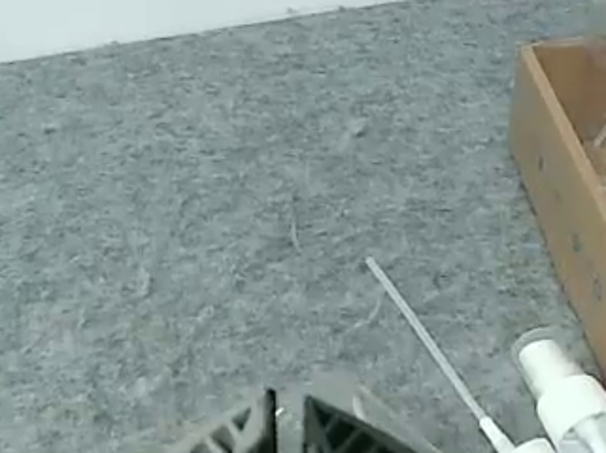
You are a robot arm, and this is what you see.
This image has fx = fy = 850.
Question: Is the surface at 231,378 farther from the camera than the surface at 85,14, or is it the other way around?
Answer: the surface at 85,14

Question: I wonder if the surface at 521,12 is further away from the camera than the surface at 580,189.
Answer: yep

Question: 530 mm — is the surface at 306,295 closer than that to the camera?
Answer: yep

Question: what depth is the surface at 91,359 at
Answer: 330 mm

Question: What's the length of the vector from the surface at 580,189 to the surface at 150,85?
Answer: 235 mm

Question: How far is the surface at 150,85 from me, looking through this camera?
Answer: 450 mm

